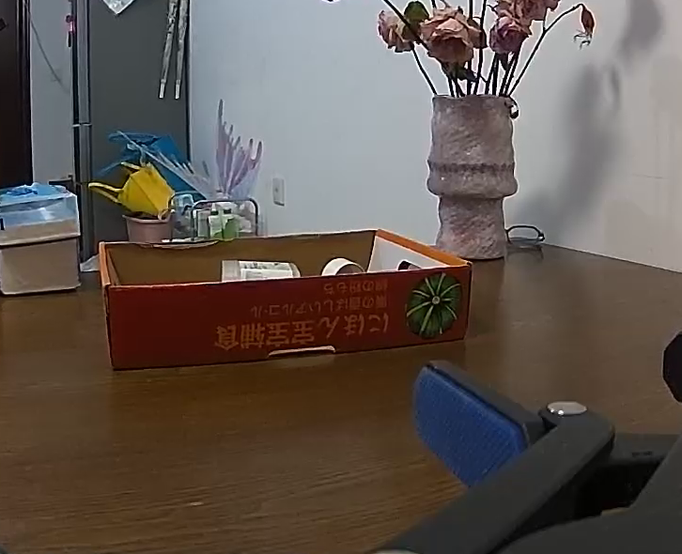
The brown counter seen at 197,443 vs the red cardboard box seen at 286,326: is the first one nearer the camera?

Yes

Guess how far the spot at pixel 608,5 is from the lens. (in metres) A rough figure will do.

The spot at pixel 608,5 sits about 0.97 metres away.

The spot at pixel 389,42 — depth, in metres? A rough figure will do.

Looks like 1.01 metres.

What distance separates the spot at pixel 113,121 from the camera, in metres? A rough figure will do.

Maybe 3.19 metres.

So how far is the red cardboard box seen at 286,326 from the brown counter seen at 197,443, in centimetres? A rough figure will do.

Just about 17 centimetres.

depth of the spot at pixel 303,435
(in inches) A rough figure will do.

That's 18 inches.

